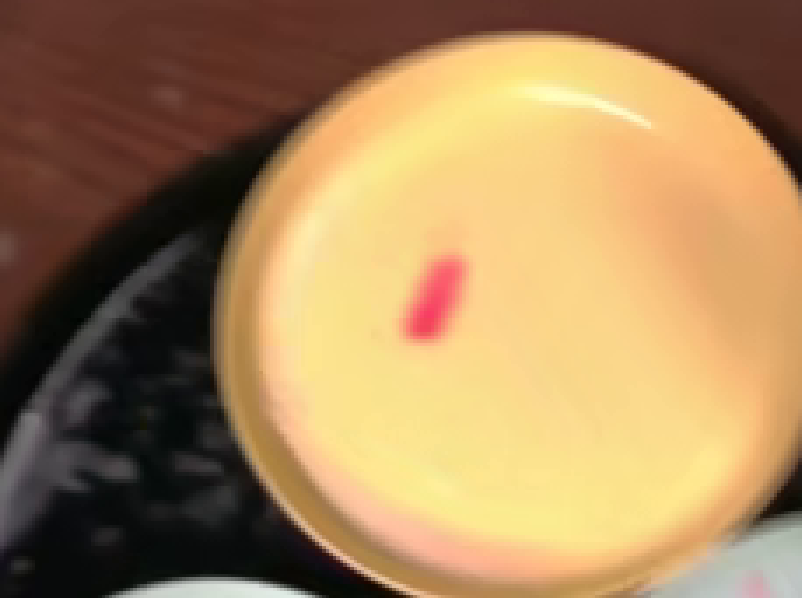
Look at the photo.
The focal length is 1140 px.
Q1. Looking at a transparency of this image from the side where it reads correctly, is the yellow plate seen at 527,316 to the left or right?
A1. right

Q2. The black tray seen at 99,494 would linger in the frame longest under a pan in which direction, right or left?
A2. left

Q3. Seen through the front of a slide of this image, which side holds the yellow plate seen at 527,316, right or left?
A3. right

